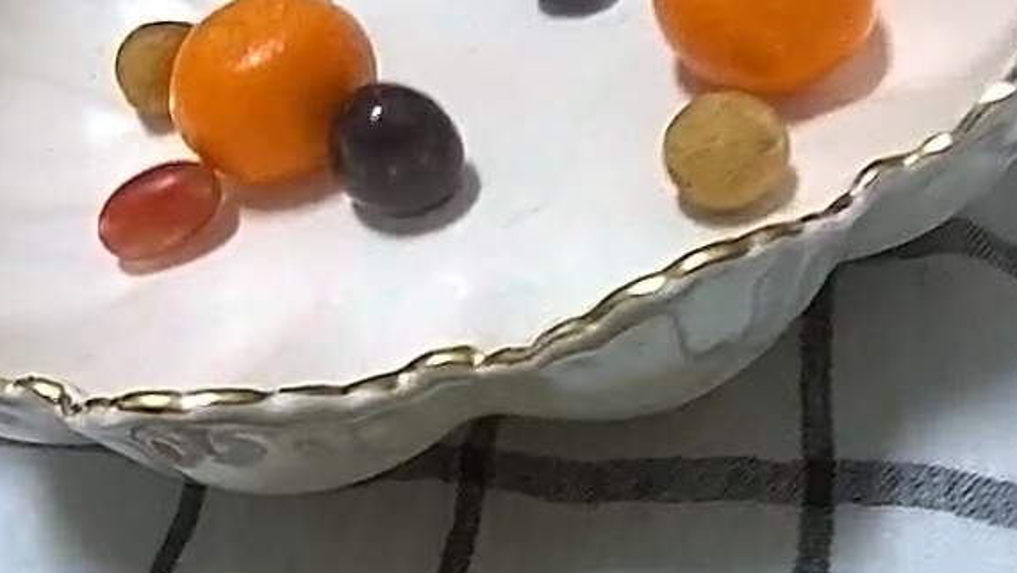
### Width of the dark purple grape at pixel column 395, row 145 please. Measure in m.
I'd estimate 0.026 m.

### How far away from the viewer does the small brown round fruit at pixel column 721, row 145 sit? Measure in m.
Maybe 0.186 m.

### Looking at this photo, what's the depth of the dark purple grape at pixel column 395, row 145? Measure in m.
0.202 m or so.

